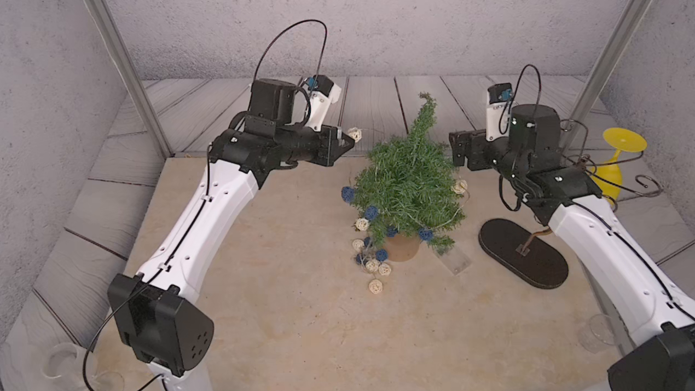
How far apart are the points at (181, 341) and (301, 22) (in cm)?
44.0
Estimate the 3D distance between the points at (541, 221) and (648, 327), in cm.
17.5
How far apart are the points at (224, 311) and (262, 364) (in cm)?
15.2
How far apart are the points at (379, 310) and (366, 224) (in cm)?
20.1
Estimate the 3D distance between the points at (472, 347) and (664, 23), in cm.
78.6
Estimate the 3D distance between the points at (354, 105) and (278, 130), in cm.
54.1
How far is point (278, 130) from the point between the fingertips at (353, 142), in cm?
17.3
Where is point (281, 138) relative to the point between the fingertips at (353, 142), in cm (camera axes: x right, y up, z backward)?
-11.6, -0.7, 13.0
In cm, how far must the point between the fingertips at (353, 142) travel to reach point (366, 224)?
20.8
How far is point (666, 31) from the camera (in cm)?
85.9
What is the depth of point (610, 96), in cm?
104.0
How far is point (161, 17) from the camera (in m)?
0.952
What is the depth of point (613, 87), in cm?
103.0
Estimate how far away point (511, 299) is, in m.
0.941
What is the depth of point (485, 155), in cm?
70.1
